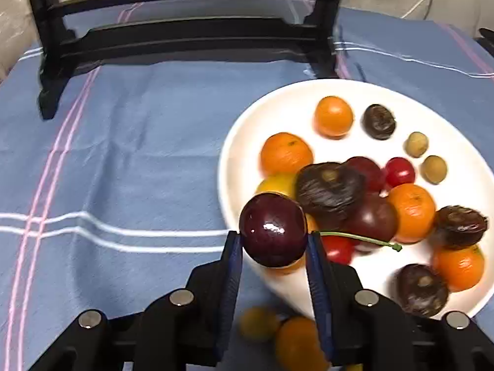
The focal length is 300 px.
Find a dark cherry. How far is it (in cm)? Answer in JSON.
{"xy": [271, 226], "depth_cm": 10.9}
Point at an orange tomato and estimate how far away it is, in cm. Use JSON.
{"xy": [413, 204], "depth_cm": 20.0}
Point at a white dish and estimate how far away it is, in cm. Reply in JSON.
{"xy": [288, 108], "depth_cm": 28.1}
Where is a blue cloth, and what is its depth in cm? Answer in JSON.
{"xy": [129, 204], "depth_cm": 21.9}
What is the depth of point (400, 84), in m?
0.385
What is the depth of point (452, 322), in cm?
6.1
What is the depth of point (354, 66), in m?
0.396
